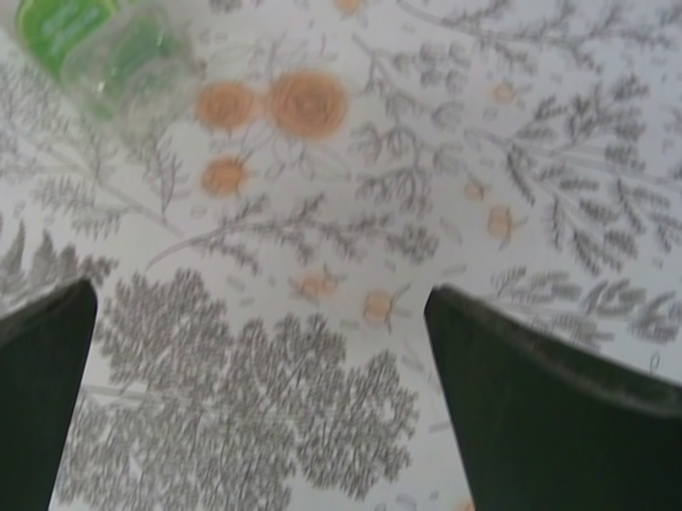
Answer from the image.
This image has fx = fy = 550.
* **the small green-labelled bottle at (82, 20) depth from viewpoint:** 22 cm.
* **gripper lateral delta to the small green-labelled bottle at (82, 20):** 7 cm to the left.
